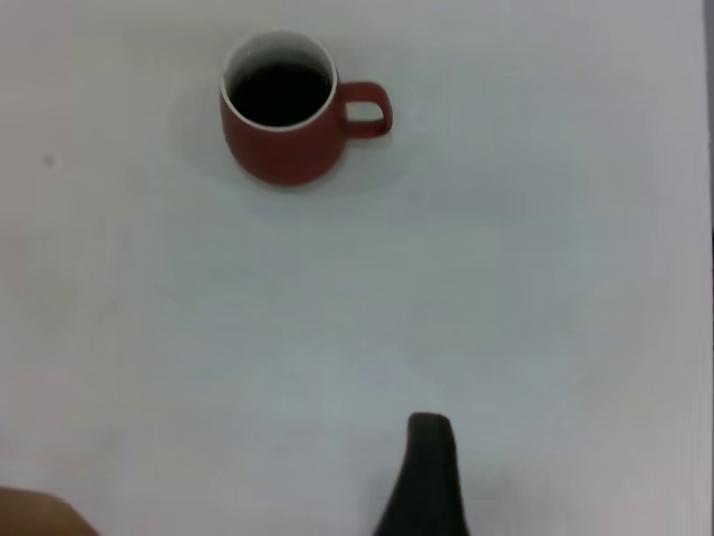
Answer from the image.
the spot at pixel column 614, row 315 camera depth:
20.6 inches
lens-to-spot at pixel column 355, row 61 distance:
23.0 inches
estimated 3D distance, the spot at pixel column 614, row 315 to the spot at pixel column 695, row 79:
9.1 inches
